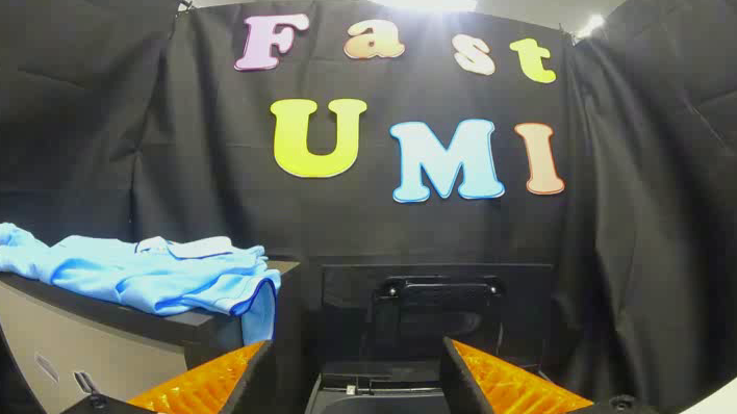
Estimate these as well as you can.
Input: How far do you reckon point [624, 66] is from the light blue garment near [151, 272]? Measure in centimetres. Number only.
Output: 158.4
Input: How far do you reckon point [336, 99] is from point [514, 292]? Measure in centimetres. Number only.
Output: 94.8
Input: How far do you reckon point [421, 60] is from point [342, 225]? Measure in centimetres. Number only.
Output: 75.1
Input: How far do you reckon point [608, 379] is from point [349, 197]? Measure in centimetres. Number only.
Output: 112.2
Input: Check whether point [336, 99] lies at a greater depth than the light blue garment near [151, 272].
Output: yes
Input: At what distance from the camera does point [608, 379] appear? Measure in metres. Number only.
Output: 0.758
